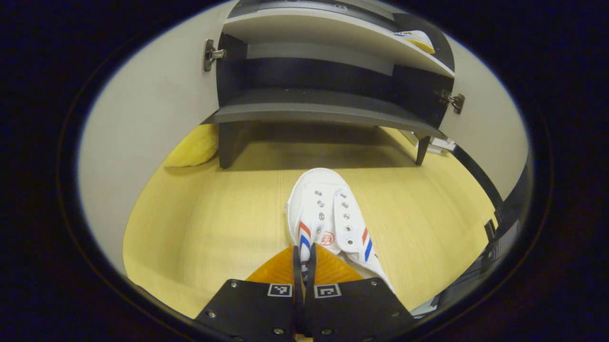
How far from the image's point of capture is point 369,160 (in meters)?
0.322

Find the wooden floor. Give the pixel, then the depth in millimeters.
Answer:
(214, 223), 182 millimeters

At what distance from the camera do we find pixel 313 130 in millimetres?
400

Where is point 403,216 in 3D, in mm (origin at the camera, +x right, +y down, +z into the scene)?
(171, 84, 212)

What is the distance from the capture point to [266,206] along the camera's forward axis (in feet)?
0.704

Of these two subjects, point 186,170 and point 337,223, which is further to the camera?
point 186,170

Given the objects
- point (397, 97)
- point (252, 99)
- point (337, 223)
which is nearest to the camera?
point (337, 223)

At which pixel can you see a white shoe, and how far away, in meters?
(328, 218), 0.157 meters

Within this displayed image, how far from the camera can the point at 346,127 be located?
0.439 metres

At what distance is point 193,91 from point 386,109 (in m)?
0.339

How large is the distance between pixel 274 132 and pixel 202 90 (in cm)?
25.4

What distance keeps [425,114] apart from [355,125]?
237mm

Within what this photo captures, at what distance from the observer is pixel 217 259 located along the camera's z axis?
0.143m

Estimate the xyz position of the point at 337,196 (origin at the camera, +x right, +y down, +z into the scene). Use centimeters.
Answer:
(4.0, 3.2, 17.9)

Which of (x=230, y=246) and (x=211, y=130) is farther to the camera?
(x=211, y=130)

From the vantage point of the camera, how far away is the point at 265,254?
0.161 meters

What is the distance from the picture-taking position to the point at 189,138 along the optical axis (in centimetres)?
19.9

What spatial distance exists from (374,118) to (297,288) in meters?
0.242

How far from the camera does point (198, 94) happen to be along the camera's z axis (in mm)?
116
